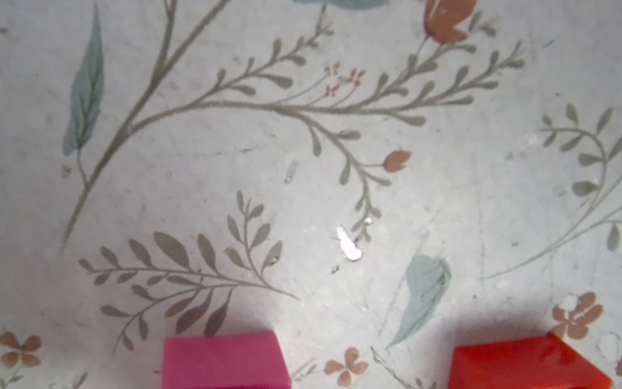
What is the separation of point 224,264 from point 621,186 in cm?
10.2

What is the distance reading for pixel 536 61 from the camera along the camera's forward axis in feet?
0.36

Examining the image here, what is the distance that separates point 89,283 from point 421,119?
8.7 centimetres

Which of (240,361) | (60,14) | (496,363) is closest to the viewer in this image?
(60,14)

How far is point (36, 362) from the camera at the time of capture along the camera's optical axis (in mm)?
96

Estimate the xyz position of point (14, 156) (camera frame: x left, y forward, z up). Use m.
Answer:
(0.065, 0.083, 0.008)

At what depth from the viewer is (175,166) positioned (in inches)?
3.66

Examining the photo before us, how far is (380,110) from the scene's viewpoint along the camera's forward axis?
0.10m

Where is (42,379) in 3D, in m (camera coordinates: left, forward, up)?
(0.073, 0.098, -0.047)

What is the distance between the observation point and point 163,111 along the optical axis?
0.292 ft

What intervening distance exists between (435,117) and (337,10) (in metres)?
0.03

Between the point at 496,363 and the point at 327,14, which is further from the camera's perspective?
the point at 496,363

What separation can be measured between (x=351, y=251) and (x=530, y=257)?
50 mm

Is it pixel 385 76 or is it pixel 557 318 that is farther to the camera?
pixel 557 318

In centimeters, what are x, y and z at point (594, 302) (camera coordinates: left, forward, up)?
(-7.9, 13.6, -3.0)

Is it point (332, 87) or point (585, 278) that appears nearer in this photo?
point (332, 87)

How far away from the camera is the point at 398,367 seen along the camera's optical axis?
12.6cm

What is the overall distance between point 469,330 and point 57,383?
117mm

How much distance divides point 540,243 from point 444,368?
0.136ft

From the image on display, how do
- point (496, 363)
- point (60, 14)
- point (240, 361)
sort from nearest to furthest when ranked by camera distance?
point (60, 14), point (240, 361), point (496, 363)

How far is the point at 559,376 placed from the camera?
12.0 centimetres

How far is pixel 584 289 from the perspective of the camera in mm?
134

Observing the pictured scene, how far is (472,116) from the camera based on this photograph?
0.357 feet
